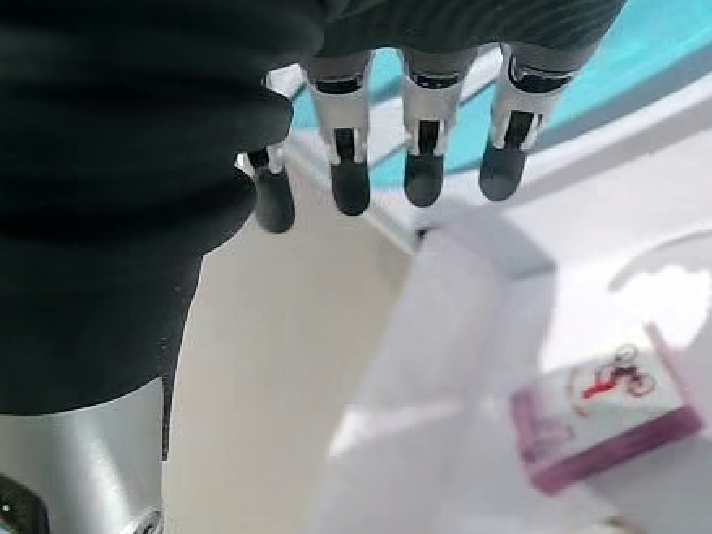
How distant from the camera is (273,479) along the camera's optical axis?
63.0 cm

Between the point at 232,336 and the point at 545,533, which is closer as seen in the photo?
the point at 545,533

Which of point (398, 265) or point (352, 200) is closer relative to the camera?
point (352, 200)

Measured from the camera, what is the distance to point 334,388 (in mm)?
694

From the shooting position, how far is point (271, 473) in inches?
24.83

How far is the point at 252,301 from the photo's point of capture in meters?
0.659

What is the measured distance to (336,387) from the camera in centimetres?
69.6

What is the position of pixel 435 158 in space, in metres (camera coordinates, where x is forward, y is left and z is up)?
(0.139, -0.023, 0.030)

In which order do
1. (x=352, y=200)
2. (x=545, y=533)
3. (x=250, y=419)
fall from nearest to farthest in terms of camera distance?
(x=352, y=200) → (x=545, y=533) → (x=250, y=419)

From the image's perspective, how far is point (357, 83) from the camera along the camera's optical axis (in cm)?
12.0

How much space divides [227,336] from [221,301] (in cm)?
4.6

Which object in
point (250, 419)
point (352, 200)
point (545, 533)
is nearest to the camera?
point (352, 200)

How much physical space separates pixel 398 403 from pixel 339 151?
12.26 inches

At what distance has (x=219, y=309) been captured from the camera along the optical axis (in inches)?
25.09

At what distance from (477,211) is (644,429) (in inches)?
8.35

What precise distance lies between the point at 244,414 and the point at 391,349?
291mm

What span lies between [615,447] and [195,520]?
0.482m

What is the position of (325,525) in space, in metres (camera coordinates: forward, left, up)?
(0.359, 0.022, -0.191)

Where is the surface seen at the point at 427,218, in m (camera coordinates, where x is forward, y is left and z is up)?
(0.466, -0.069, 0.044)

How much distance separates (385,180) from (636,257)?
0.715ft

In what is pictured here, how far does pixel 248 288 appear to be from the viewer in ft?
2.166

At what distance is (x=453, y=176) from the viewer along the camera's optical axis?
397 millimetres
